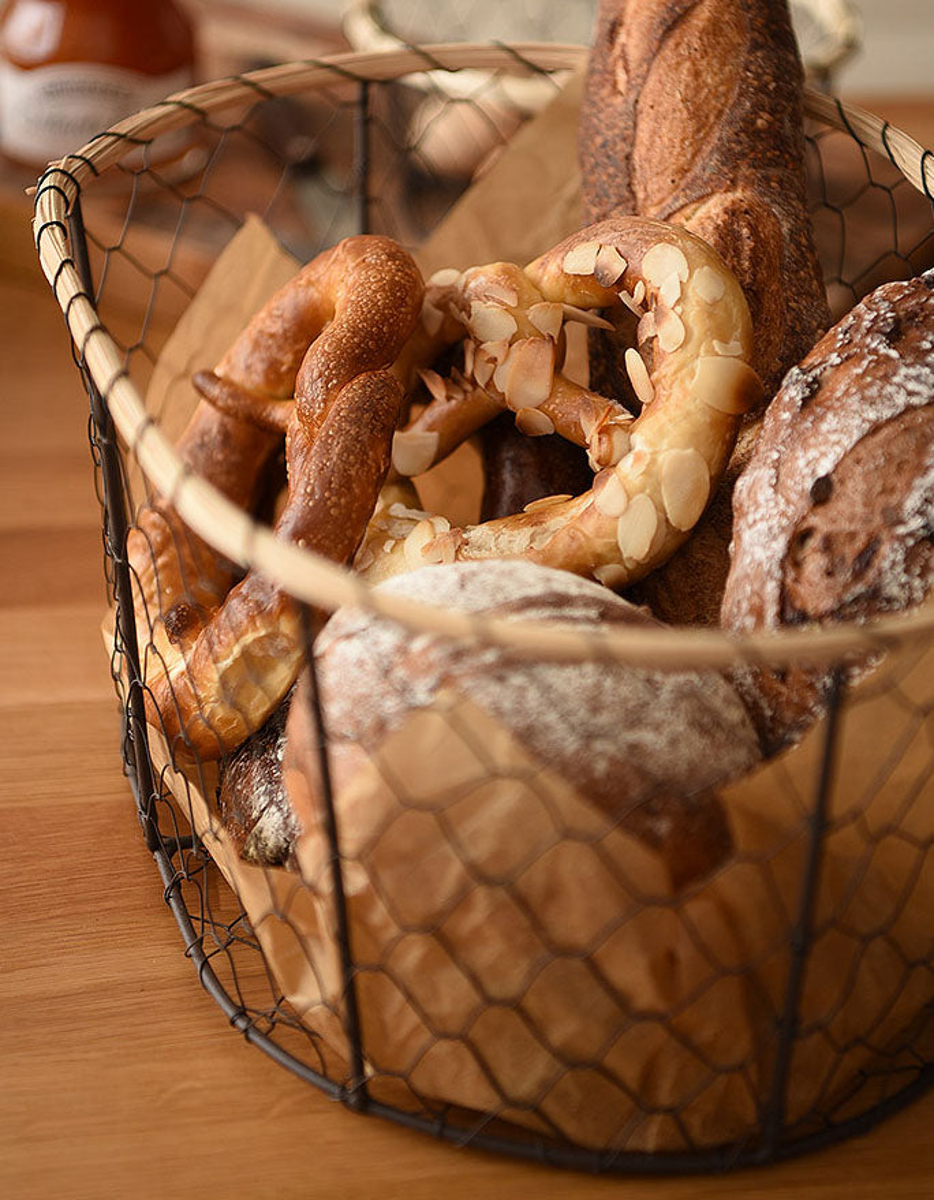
Quick check: how far is the sliced almond near (684, 486) from the flour-dusted loaf near (544, 705)? Roughly is fine.
Answer: Best guess: 0.10 metres.
How far away from the viewer does the flour-dusted loaf near (544, 705) sit? Roughly is fine.
Answer: The flour-dusted loaf near (544, 705) sits about 0.47 metres away.
What distance is the pretzel near (318, 474) from the camera at? Roughly is fine.
Answer: Estimated at 0.55 metres.
From where this photo was taken, how far away is the sliced almond near (684, 486)? Roughly is fine.
Answer: 0.55 metres from the camera.
depth from camera for the spot at (261, 814)
Roughly is fine.
Answer: Maybe 0.54 metres.
Say the depth of the spot at (227, 702). Roughly is fine.
Answer: 0.54 metres.
